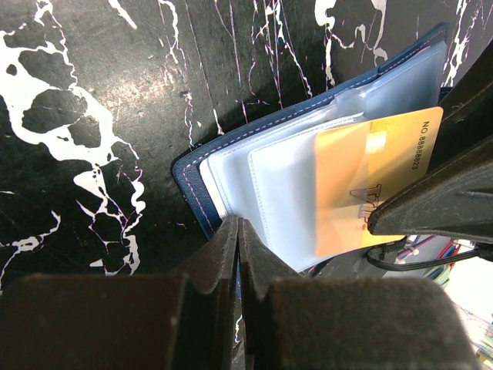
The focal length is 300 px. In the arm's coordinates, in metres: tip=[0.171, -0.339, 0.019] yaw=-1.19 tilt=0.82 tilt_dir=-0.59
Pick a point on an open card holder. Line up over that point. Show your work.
Open card holder: pixel (269, 177)
Spot straight below the gripper: (229, 219)
Offset right in the image: about 0.009 m
Offset up in the image: about 0.026 m
Image right, in the arm's axes = (cos(yaw), sin(yaw)) = (cos(-1.19), sin(-1.19)) = (0.372, -0.928)
Image up, in the arm's axes = (-sin(yaw), cos(yaw)) = (0.928, 0.372)
Move = offset right * image right + offset up * image up = 0.009 * (0.372, -0.928) + 0.026 * (0.928, 0.372) = (0.027, 0.001) m
New position = tip + move = (0.171, -0.339) + (0.027, 0.001) = (0.198, -0.338) m
Length of the move = sqrt(0.027^2 + 0.001^2) = 0.027 m
Lined up already (within 0.02 m)? 0.027 >= 0.02, so no
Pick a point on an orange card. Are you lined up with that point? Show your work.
Orange card: pixel (370, 177)
Spot straight below the gripper: (229, 219)
Offset right in the image: about 0.046 m
Offset up in the image: about 0.026 m
Image right, in the arm's axes = (cos(yaw), sin(yaw)) = (cos(-1.19), sin(-1.19)) = (0.372, -0.928)
Image up, in the arm's axes = (-sin(yaw), cos(yaw)) = (0.928, 0.372)
Move = offset right * image right + offset up * image up = 0.046 * (0.372, -0.928) + 0.026 * (0.928, 0.372) = (0.041, -0.033) m
New position = tip + move = (0.171, -0.339) + (0.041, -0.033) = (0.212, -0.372) m
Length of the move = sqrt(0.041^2 + (-0.033)^2) = 0.053 m
Lined up (within 0.02 m)? 0.053 >= 0.02, so no
